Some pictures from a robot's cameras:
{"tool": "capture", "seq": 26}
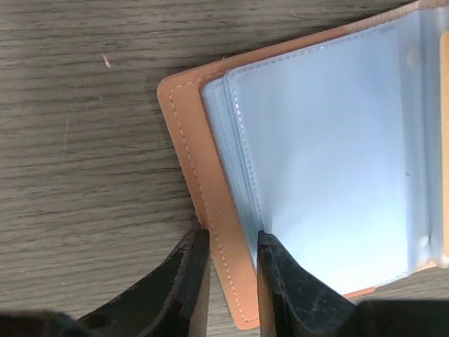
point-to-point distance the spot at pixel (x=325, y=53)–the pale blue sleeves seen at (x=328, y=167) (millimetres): 37
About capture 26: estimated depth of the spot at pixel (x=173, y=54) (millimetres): 129
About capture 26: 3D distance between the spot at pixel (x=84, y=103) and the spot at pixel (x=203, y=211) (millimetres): 51
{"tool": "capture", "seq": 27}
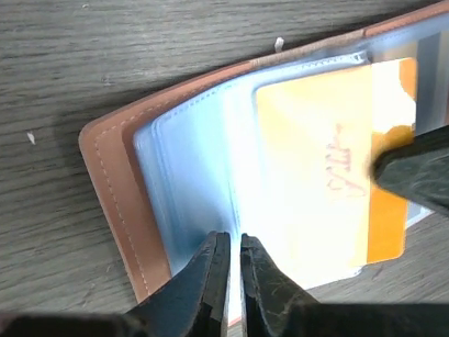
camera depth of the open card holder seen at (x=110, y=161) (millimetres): 124
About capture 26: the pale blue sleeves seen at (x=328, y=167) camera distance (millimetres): 144
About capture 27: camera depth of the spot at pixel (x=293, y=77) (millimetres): 141
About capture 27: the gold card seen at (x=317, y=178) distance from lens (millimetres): 153
